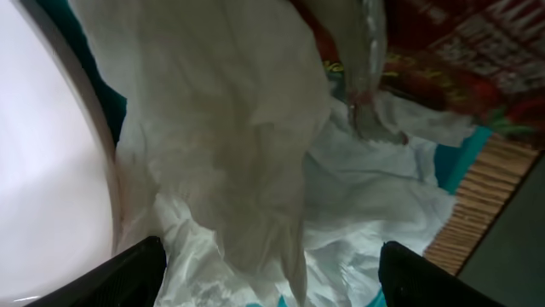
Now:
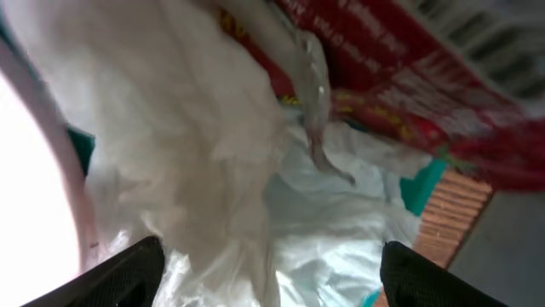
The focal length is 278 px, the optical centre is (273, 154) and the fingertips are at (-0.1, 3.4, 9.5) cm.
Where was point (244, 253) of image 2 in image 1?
[274, 228]
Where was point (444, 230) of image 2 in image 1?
[473, 214]
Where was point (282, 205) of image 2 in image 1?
[313, 181]
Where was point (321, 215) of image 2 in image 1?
[350, 194]
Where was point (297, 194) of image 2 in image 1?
[327, 173]
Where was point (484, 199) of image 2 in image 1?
[517, 182]
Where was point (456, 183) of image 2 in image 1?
[488, 165]
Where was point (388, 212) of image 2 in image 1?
[421, 192]
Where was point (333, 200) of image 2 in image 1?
[364, 179]
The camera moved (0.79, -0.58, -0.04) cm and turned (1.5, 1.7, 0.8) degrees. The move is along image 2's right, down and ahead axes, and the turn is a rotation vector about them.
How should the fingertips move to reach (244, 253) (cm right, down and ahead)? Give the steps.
Match in image 1: (274, 228)
Lens distortion: small
Without the rotation = (274, 228) rotated by (-1.5, -1.7, -0.8) degrees = (267, 236)
Parallax in x = 267 - 244 = 23 px
Pixels from centre = 267 - 273 = -6 px
Depth = (focal length * move right - pixels from centre * move ahead) / parallax = (278 * 0.79 - (-6) * (-0.04)) / 23 = (219.62 - 0.24) / 23 = 219.38 / 23 = 9.5 cm
Right of the camera = (x - centre x) * depth / focal length = (244 - 273) * 9.5 / 278 = -1.0 cm
Down from the camera = (y - centre y) * depth / focal length = (253 - 154) * 9.5 / 278 = 3.4 cm
Offset = (right, down, depth) - fingertips = (-1.0, 3.4, 9.5) - (-0.1, 3.4, 9.5) = (-0.9, 0.0, 0.0) cm
Between the fingers? yes
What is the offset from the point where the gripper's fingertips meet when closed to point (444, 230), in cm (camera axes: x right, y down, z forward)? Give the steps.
Match in image 1: (473, 214)
Lens distortion: small
Without the rotation = (473, 214) rotated by (-1.5, -1.7, -0.8) degrees = (463, 218)
Parallax in x = 463 - 444 = 19 px
Pixels from centre = 463 - 273 = 190 px
Depth = (focal length * move right - pixels from centre * move ahead) / parallax = (278 * 0.79 - 190 * (-0.04)) / 19 = (219.62 - (-7.6)) / 19 = 227.22 / 19 = 12.0 cm
Right of the camera = (x - centre x) * depth / focal length = (444 - 273) * 12.0 / 278 = 7.4 cm
Down from the camera = (y - centre y) * depth / focal length = (230 - 154) * 12.0 / 278 = 3.3 cm
Offset = (right, down, depth) - fingertips = (7.4, 3.3, 12.0) - (-0.1, 3.4, 9.5) = (7.5, -0.1, 2.5) cm
Between the fingers? no
